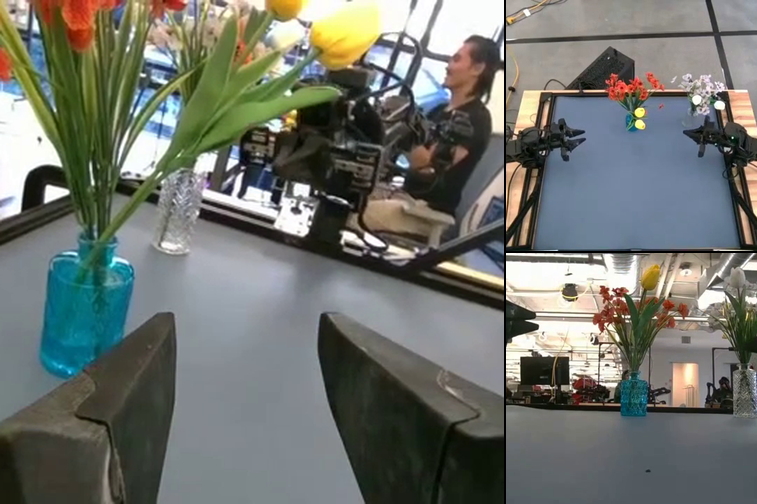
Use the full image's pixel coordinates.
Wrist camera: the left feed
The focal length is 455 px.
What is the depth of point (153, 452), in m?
0.08
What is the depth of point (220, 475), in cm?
29.2
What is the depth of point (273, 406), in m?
0.37
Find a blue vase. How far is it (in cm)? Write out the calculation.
Location: (87, 311)
Edges: (45, 304), (126, 313)
Size in the image = √((126 − 45)² + (313 − 304)²) = 81 px
Physical size ≈ 6.0 cm
Depth = focal length × physical size / size in the image = 455 × 6.0 / 81 = 33.7 cm
